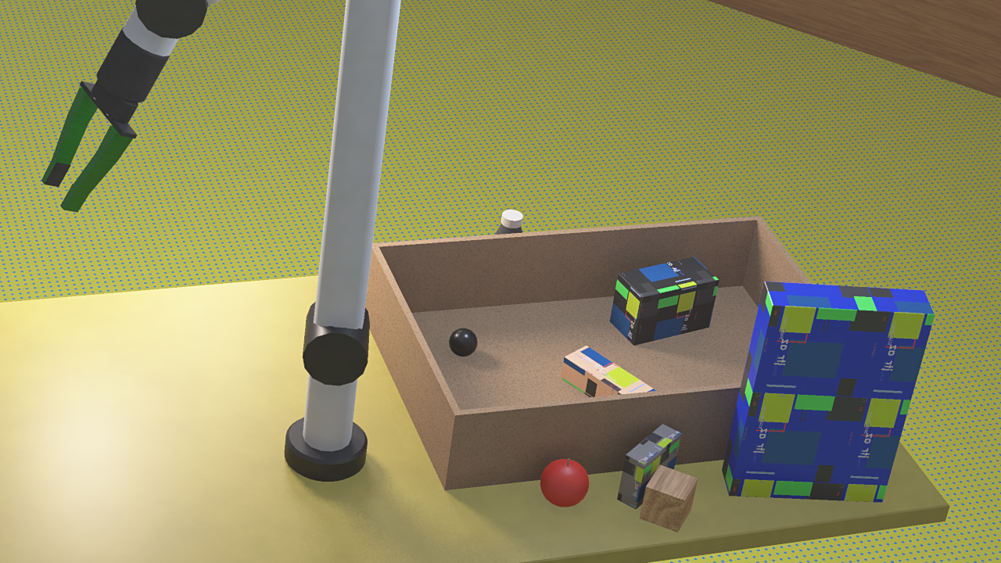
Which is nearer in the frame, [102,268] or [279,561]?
[279,561]

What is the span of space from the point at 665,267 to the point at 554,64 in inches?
109.04

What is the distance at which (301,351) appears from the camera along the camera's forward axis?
2.995 metres

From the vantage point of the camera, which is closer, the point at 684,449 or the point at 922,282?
the point at 684,449

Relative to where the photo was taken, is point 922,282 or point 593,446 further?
point 922,282

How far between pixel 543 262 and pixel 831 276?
6.896 ft

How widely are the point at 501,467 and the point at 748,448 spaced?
31.9cm

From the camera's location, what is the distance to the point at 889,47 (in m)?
6.089

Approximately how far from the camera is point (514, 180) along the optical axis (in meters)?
5.296

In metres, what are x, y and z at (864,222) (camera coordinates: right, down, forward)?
(0.892, -0.145, 5.333)

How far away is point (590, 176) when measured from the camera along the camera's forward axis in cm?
535.7

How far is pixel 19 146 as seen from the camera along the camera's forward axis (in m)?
5.143

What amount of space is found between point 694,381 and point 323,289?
2.128 ft

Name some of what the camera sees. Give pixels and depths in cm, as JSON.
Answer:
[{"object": "cube", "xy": [669, 498], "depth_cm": 274.5}]

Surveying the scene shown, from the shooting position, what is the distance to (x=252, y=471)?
2763 millimetres

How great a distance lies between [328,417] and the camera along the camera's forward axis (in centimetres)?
273.1

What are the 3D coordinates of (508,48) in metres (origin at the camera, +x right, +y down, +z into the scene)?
(0.022, -0.632, 5.885)

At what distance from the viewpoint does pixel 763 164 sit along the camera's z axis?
5516mm
